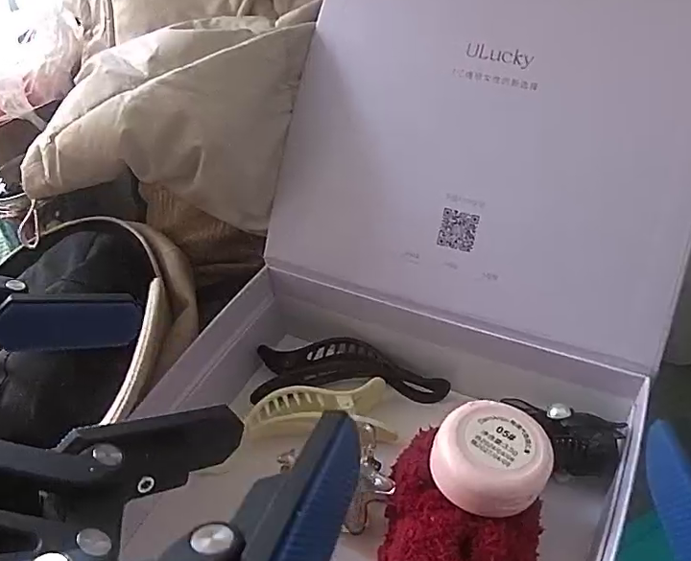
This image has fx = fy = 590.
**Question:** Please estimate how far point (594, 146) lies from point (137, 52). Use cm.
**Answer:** 26.4

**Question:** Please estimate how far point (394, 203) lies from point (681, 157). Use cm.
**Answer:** 14.5

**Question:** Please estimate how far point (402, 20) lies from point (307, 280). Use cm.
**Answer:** 15.2

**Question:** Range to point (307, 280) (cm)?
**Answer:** 33.4

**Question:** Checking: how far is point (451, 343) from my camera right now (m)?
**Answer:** 0.305

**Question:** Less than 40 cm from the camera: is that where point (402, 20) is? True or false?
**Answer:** True

